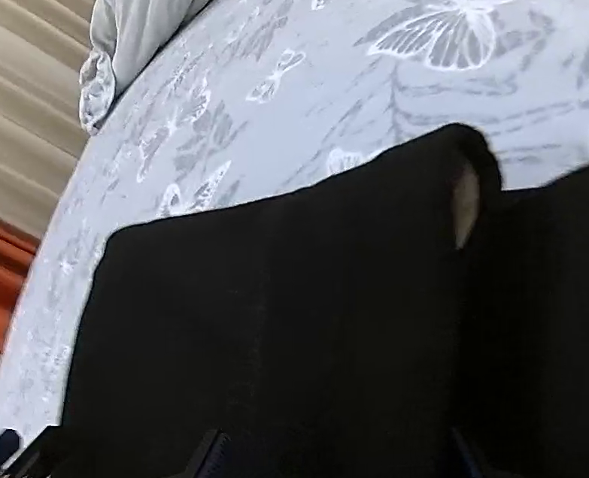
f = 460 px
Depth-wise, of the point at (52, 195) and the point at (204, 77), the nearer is the point at (204, 77).
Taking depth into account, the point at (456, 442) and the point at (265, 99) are 34.7 cm apart.
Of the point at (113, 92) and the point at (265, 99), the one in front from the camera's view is the point at (265, 99).
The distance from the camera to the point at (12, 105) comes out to 157.6 cm.
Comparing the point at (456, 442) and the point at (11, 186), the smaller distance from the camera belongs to the point at (456, 442).
